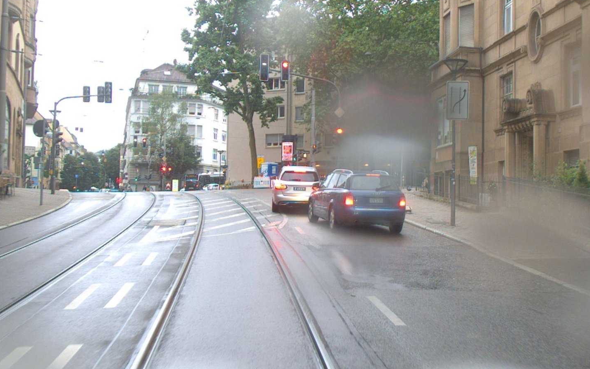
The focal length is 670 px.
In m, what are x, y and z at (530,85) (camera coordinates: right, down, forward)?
(8.31, -3.35, 23.21)

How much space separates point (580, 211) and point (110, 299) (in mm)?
10544

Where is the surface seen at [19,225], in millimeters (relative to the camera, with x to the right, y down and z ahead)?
(-7199, 1008, 17801)

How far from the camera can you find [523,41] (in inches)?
939

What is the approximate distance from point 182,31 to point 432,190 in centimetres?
4147

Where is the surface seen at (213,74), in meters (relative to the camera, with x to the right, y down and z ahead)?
(-7.21, -9.24, 59.09)

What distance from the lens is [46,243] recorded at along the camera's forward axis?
42.3 feet

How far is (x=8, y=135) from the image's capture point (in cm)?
3435

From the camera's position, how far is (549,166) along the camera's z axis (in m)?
21.4

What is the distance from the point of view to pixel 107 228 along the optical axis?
16149 millimetres

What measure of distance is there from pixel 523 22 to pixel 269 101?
41630 mm

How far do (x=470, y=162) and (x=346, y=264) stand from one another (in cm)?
1789

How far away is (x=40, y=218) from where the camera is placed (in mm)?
19620

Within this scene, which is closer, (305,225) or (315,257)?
(315,257)

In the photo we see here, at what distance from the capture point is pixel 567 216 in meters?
15.0

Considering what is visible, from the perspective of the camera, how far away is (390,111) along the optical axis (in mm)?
59136

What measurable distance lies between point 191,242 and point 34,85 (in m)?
39.7

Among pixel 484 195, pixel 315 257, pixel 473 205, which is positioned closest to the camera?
pixel 315 257

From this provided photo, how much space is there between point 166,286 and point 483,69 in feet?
71.3

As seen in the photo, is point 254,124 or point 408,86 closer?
point 408,86

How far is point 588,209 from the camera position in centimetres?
1384

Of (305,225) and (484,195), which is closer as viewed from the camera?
(305,225)

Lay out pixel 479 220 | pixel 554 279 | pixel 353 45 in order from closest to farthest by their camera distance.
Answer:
1. pixel 554 279
2. pixel 479 220
3. pixel 353 45
